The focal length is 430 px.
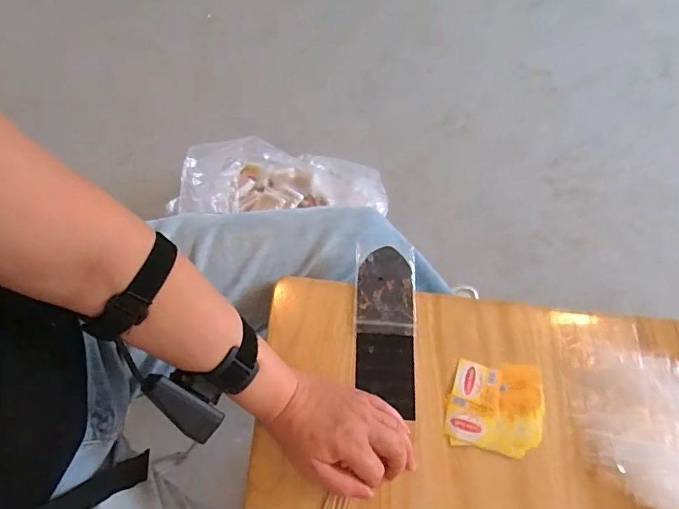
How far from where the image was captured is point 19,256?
0.22m

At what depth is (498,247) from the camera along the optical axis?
42.24 inches

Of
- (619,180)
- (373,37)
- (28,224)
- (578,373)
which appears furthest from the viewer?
(373,37)

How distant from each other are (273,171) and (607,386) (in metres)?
0.76

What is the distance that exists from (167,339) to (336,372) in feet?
0.62

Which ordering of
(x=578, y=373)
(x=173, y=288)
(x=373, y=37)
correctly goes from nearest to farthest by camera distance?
1. (x=173, y=288)
2. (x=578, y=373)
3. (x=373, y=37)

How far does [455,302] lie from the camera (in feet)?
1.60

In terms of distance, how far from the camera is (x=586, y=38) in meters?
1.30

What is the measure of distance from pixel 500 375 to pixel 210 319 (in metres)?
0.30

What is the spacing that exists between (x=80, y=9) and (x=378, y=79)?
940 mm

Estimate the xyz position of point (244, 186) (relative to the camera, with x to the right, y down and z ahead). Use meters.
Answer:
(-0.223, -0.159, 0.992)

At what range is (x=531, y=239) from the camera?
3.540ft

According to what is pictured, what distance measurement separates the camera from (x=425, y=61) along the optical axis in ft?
4.41

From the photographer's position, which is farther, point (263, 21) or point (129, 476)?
point (263, 21)

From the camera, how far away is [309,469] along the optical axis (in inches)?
14.76

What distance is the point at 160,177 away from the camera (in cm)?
115.8

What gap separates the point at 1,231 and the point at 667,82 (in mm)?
1547

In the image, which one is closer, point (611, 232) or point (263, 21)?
point (611, 232)

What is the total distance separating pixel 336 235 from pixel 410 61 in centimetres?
100.7

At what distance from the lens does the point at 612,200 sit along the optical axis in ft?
3.67

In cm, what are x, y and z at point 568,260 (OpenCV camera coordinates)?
(52.5, 1.3, 106.3)

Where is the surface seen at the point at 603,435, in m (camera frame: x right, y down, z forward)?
(0.253, 0.176, 0.448)
